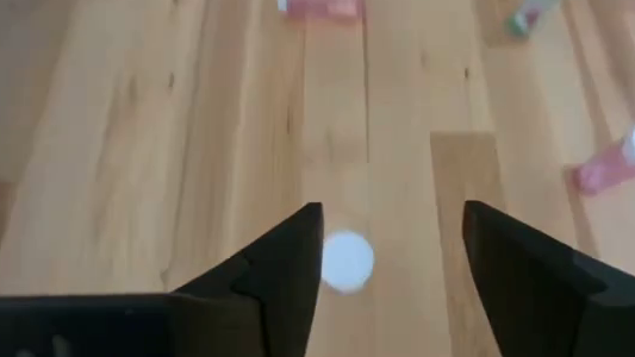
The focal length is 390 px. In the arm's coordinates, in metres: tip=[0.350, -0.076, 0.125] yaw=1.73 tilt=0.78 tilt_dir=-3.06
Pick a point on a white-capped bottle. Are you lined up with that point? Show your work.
White-capped bottle: pixel (348, 258)
Going straight down, the gripper lands at: (370, 259)
Gap right in the image ≈ -0.010 m
Gap up in the image ≈ 0.001 m
Image right, in the arm's axes = (cos(yaw), sin(yaw)) = (cos(1.73), sin(1.73)) = (-0.159, 0.987)
Image up, in the arm's axes = (-sin(yaw), cos(yaw)) = (-0.987, -0.159)
Move = gap right × image right + gap up × image up = -0.010 × (-0.159, 0.987) + 0.001 × (-0.987, -0.159) = (0.001, -0.010) m
Target = tip + move = (0.350, -0.076) + (0.001, -0.010) = (0.351, -0.086) m
Length of the move = √(0.001² + (-0.010)²) = 0.010 m
Lined up (within 0.02 m)? 0.010 < 0.02, so yes
